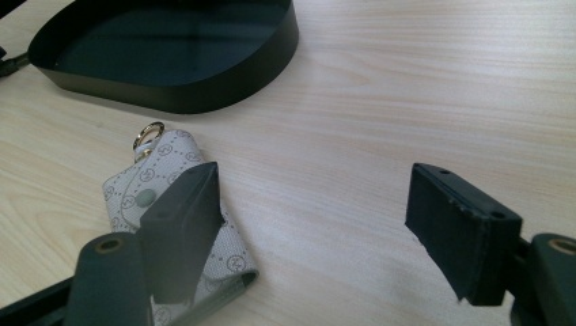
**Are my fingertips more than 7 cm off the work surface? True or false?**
False

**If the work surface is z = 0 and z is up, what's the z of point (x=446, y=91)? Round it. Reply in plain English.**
Point (x=446, y=91) is 0 cm above the work surface.

